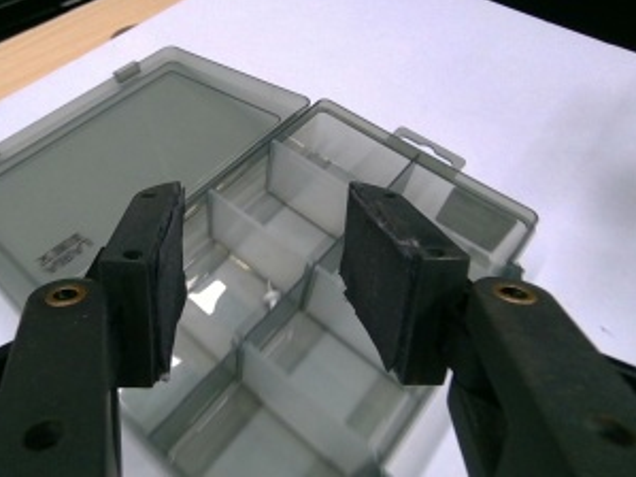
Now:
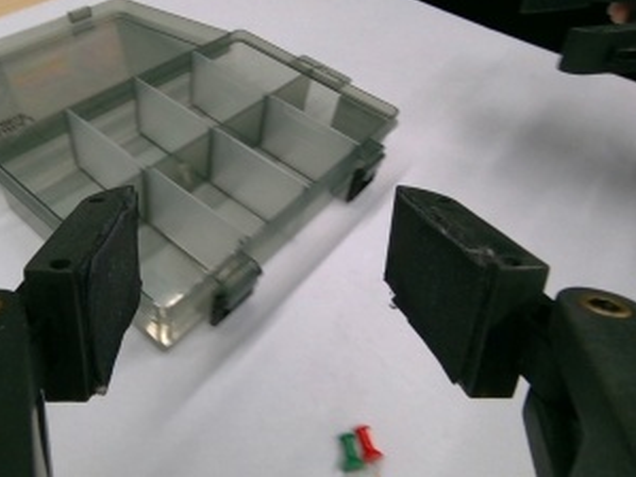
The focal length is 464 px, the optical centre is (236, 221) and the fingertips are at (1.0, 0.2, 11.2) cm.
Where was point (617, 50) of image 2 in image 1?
out of view
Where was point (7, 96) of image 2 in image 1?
[57, 200]
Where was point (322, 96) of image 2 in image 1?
[429, 184]
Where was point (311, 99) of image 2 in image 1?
[415, 185]
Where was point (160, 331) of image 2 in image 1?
out of view
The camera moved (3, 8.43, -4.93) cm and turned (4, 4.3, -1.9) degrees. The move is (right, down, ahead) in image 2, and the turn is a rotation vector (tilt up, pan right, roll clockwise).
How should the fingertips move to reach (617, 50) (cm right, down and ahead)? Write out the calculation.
Same point in image 1: out of view, so can't triangulate
Depth ≈ 23.0 cm
Right of the camera ≈ 19.2 cm
Down from the camera ≈ -8.6 cm
From the fingertips = (right, down, depth) - fingertips = (19.2, -8.6, 23.0) - (1.0, 0.2, 11.2) = (18.2, -8.8, 11.8) cm
Would the fingertips close on that exact spot? no
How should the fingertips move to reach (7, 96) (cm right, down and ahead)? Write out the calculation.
Same point in image 1: (57, 200)
Lens distortion: small
Corrected for the turn = (57, 200) rotated by (-4, -4.3, 1.9) degrees = (16, 226)
Shift in y = 226 - 96 = 130 px
Pixels from centre = 226 - 221 = 5 px
Depth = (focal length × move down - pixels from centre × move ahead) / shift = (464 × 8.43 - 5 × (-4.93)) / 130 = (3911.52 - (-24.65)) / 130 = 3936.17 / 130 = 30.3 cm
Right of the camera = (x - centre x) × depth / focal length = (7 - 236) × 30.3 / 464 = -15.0 cm
Down from the camera = (y - centre y) × depth / focal length = (96 - 221) × 30.3 / 464 = -8.2 cm
From the fingertips = (right, down, depth) - fingertips = (-15.0, -8.2, 30.3) - (1.0, 0.2, 11.2) = (-16.0, -8.4, 19.1) cm
Would the fingertips close on that exact spot? no
